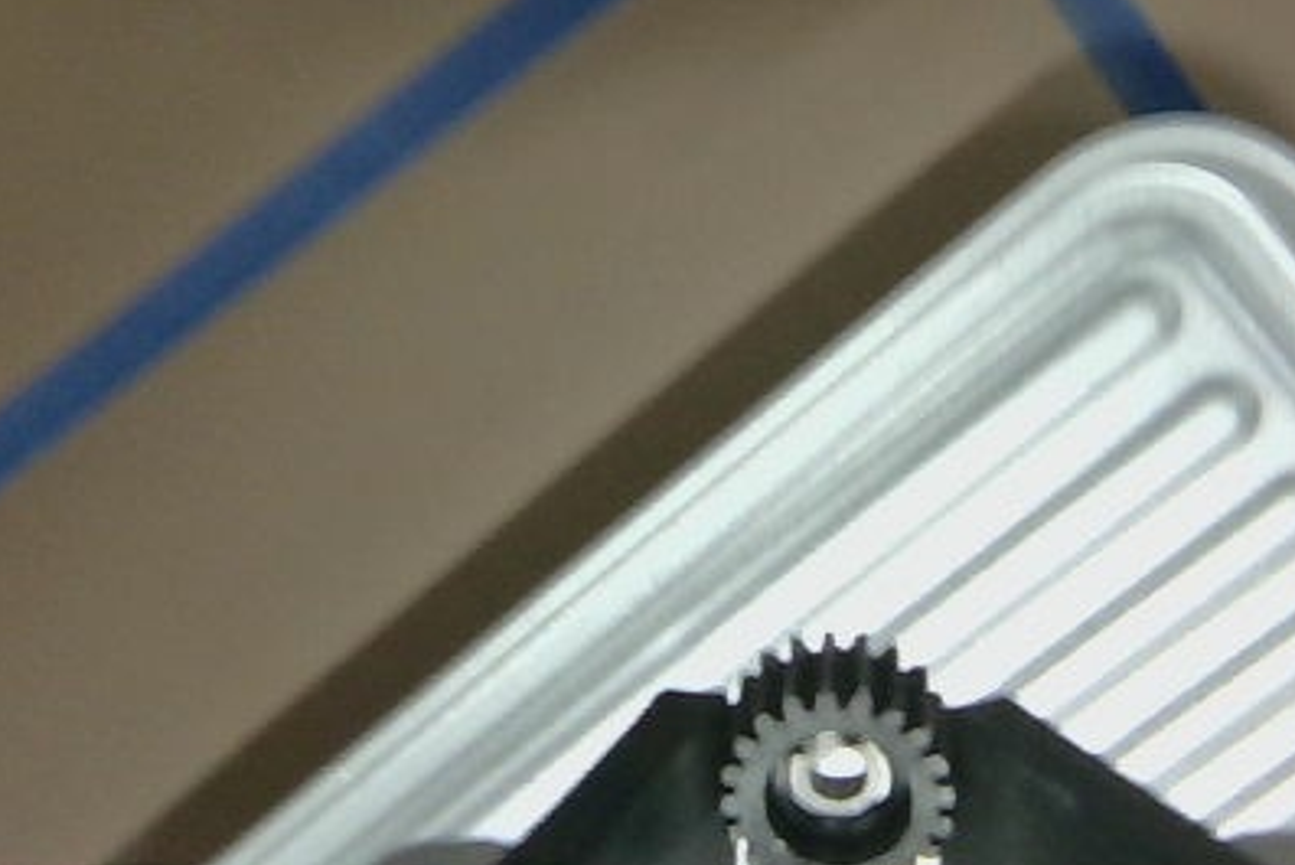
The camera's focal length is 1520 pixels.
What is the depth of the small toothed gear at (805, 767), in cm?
13.9
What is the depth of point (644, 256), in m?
0.230
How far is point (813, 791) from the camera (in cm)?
14.4
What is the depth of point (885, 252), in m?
0.229
